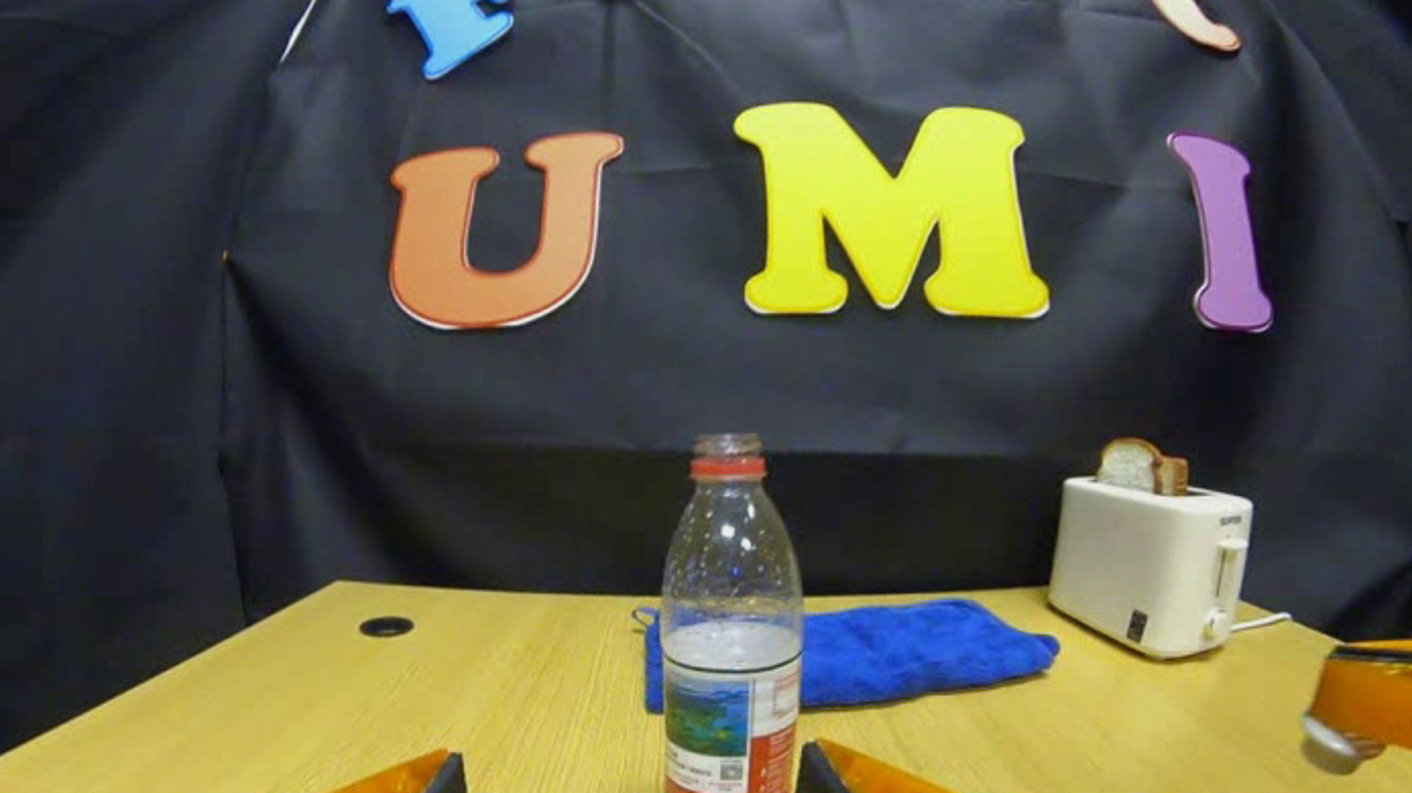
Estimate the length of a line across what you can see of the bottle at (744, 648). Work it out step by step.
Physical span ≈ 5.1 cm
Edge pixels: (662, 648), (800, 648)
Apparent span = 800 − 662 = 138 px
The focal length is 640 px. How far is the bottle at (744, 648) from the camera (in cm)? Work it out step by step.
Distance = focal length × physical span ÷ apparent span = 640 × 5.1 ÷ 138 = 23.7 cm
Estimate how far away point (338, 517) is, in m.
0.72
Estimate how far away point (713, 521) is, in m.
0.23
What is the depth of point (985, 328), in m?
0.58
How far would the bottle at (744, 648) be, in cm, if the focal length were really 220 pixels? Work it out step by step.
Distance = focal length × physical span ÷ apparent span = 220 × 5.1 ÷ 138 = 8.1 cm
